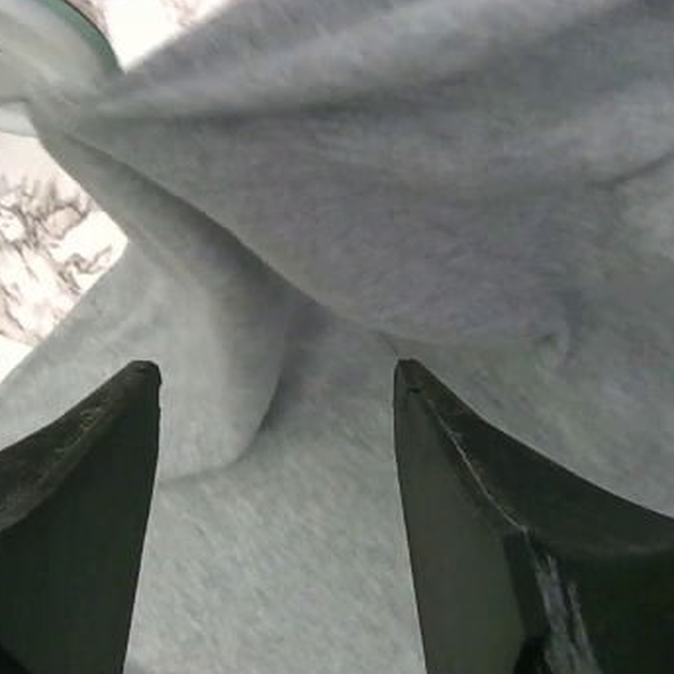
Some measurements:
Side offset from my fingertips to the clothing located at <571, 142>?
7.9 cm right
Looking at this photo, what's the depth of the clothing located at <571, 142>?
20.9 cm
